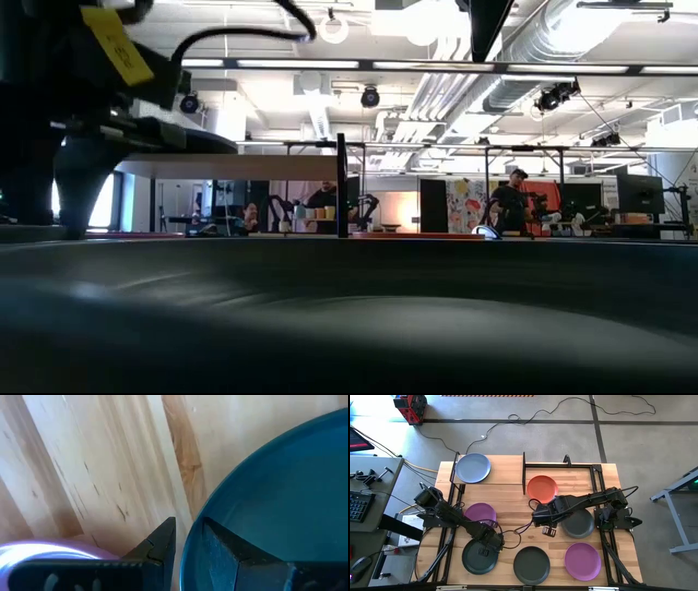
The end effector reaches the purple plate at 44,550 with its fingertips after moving 4.2 inches left, 1.1 inches down and 0.4 inches forward.
